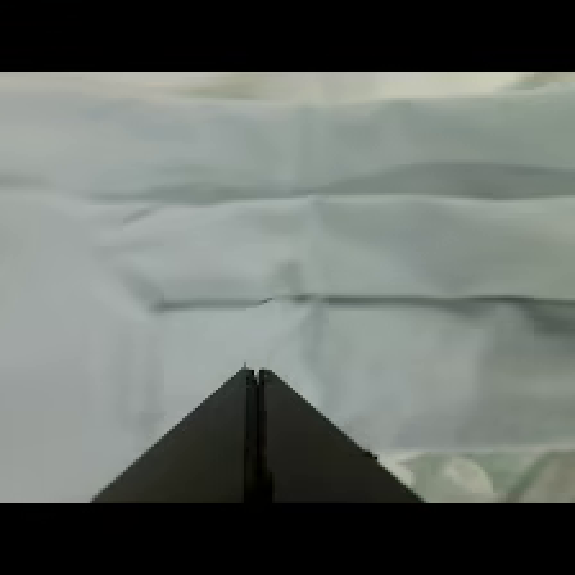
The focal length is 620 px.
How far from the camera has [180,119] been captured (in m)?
0.283

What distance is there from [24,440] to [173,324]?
0.259 feet

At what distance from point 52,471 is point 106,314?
68 millimetres

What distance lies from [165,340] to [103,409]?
0.041m

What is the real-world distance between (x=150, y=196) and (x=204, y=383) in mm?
89

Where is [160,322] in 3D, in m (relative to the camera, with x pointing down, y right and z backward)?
(0.011, -0.049, -0.279)

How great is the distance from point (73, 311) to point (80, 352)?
0.058 feet

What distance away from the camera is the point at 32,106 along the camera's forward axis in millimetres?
250

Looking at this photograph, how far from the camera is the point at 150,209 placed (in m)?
0.280

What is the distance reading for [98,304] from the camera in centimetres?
26.4

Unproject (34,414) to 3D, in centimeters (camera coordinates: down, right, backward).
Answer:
(4.7, -9.4, -24.9)

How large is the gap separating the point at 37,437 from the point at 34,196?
98 millimetres

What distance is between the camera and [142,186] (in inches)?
10.87

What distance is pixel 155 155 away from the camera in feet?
0.910

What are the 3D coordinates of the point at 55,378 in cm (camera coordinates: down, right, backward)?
(3.3, -8.8, -25.4)

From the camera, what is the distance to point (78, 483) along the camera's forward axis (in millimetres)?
258

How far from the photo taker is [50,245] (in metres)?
0.254

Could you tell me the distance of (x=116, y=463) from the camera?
0.267 m
